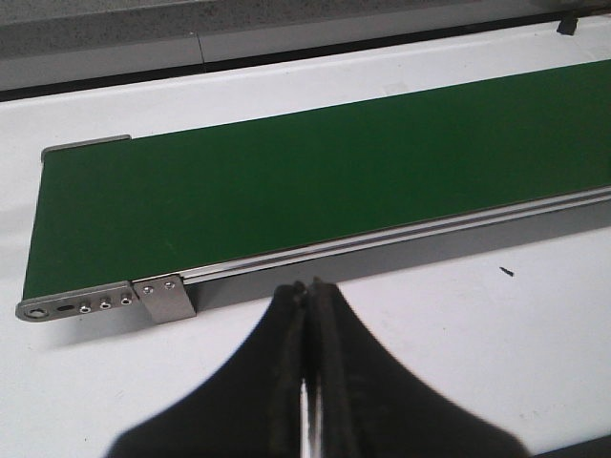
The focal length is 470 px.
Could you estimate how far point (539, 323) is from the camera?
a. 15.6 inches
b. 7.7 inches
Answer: a. 15.6 inches
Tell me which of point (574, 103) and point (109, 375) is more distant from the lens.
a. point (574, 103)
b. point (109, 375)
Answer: a. point (574, 103)
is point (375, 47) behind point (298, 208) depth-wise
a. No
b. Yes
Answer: b. Yes
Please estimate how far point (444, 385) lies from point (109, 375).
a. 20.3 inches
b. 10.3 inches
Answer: b. 10.3 inches
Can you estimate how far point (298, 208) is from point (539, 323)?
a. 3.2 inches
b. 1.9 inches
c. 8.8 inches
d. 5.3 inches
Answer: c. 8.8 inches
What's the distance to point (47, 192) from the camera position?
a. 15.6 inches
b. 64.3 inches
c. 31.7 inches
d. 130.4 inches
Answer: a. 15.6 inches
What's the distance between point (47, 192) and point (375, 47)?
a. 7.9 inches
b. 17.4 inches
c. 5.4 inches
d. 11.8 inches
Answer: b. 17.4 inches
